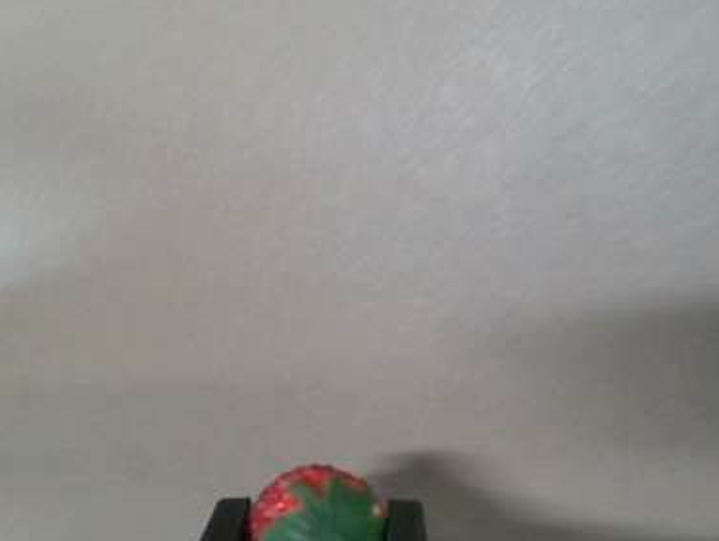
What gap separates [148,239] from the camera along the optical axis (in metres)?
0.213

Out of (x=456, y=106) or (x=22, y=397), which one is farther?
(x=22, y=397)

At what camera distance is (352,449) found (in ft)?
0.617

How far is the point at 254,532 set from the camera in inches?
5.49

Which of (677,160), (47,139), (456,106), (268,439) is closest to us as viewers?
(677,160)

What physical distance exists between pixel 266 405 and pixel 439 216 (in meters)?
0.070

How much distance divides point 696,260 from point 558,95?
0.045 meters

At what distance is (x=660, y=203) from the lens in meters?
0.150

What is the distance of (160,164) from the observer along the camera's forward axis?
0.208 meters

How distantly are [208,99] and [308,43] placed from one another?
0.033 meters

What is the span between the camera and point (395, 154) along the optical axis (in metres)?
0.176

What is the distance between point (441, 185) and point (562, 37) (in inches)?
1.62

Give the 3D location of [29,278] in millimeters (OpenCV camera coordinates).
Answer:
(-105, 2, 237)

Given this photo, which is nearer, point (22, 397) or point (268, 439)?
point (268, 439)

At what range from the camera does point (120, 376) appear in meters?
0.223

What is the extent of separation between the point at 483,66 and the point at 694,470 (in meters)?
0.097

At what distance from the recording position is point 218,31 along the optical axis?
7.72 inches

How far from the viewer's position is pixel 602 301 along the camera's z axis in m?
0.157

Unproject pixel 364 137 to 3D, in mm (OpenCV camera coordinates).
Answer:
(1, -32, 179)

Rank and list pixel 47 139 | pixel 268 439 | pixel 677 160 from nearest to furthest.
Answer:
pixel 677 160
pixel 268 439
pixel 47 139

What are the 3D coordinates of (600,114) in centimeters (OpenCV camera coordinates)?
(5.0, -3.2, 15.4)

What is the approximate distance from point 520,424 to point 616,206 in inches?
2.07
